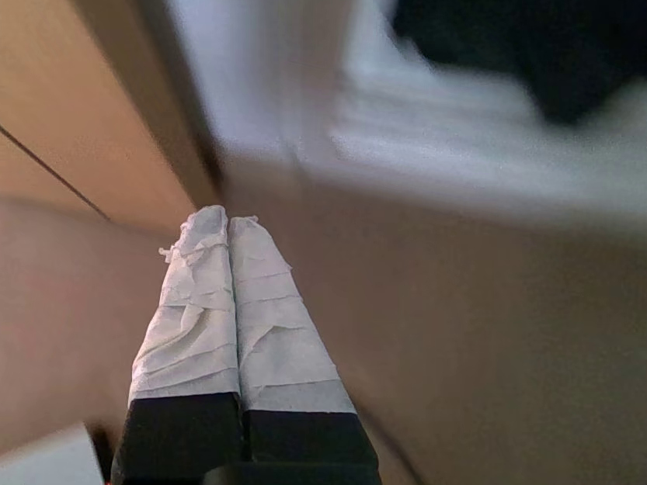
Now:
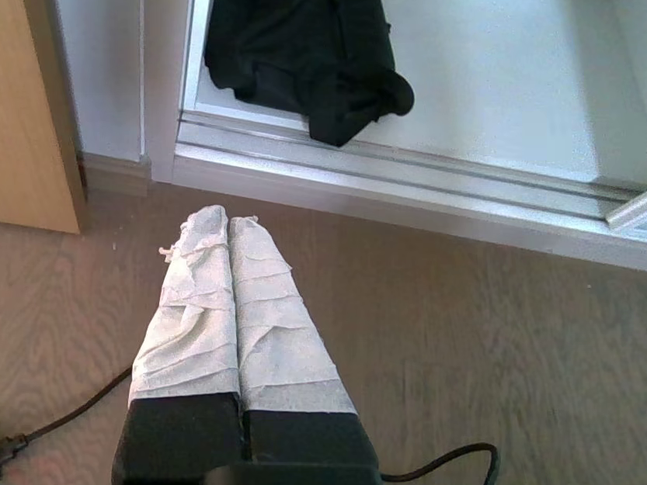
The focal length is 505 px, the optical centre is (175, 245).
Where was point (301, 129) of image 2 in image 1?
[521, 103]
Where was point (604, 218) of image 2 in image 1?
out of view
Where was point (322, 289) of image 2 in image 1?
[525, 321]
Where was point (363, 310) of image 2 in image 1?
[585, 354]
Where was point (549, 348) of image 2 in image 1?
out of view
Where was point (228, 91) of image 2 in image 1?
[412, 45]
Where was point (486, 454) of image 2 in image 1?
out of view
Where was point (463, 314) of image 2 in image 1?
out of view
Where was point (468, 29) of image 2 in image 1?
out of view
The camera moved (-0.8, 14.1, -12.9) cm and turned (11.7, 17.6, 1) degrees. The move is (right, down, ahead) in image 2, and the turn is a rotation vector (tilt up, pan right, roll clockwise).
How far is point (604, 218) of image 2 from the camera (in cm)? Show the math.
Match in image 1: out of view, so can't triangulate
Depth by eye ≈ 77.8 cm
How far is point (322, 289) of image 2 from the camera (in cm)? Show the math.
Match in image 1: (525, 321)
Lens distortion: small
With the camera's turn undone = (525, 321) rotated by (-11.7, -17.6, -1) degrees = (343, 408)
Parallax in y = 408 - 289 = 119 px
Pixels from centre = 408 - 245 = 163 px
Depth = (focal length * move down - pixels from centre * move ahead) / parallax = (505 * 14.1 - 163 * (-12.9)) / 119 = (7120.5 - (-2102.7)) / 119 = 9223.2 / 119 = 77.5 cm
